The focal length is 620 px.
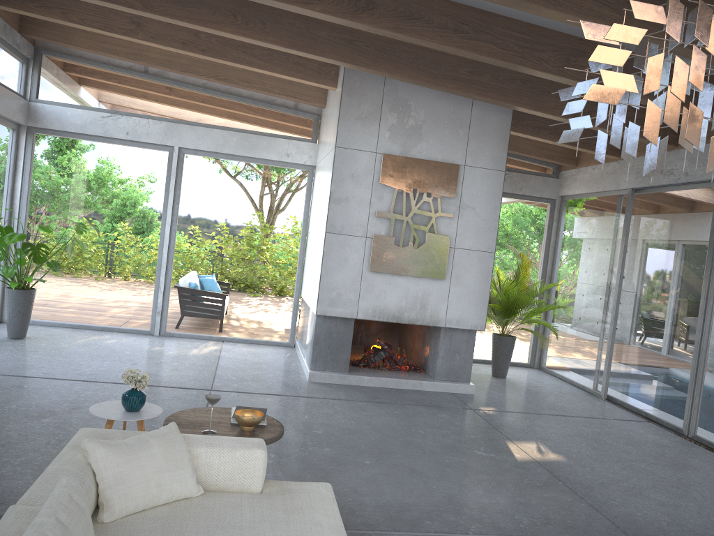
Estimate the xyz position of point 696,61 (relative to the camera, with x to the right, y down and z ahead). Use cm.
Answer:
(87, -53, 159)

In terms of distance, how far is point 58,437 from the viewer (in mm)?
4426

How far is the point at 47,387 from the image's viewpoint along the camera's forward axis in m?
5.62

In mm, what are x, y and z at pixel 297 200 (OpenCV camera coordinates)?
(-873, -985, 9053)

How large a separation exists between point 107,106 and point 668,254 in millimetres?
7487

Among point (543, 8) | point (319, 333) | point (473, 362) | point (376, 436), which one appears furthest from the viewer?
point (473, 362)

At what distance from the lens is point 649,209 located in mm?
7642

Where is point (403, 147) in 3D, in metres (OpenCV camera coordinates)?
(0.53, -1.38, 7.09)

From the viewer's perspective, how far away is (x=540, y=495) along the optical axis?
4.42 metres

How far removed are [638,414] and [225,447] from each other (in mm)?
5819

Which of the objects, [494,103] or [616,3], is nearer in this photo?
[616,3]

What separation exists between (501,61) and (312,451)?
11.9ft

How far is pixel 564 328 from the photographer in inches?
361

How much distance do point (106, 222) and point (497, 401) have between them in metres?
5.76

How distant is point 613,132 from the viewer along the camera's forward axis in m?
1.92

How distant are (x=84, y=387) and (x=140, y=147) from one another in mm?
4026

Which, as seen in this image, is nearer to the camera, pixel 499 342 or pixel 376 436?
pixel 376 436

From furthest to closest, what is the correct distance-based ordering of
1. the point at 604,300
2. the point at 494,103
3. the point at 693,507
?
1. the point at 604,300
2. the point at 494,103
3. the point at 693,507

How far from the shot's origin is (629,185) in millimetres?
7860

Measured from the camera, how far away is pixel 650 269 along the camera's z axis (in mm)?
7494

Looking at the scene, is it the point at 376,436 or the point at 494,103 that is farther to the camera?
the point at 494,103

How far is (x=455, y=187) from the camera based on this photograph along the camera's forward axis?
718 centimetres

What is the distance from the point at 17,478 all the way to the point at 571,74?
5245 millimetres
